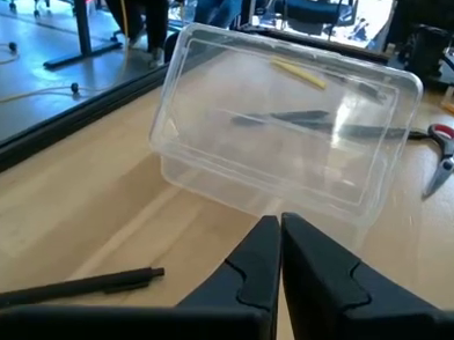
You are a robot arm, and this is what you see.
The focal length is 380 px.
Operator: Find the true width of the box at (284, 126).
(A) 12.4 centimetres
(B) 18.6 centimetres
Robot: (B) 18.6 centimetres
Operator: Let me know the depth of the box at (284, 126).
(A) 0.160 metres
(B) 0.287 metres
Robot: (B) 0.287 metres
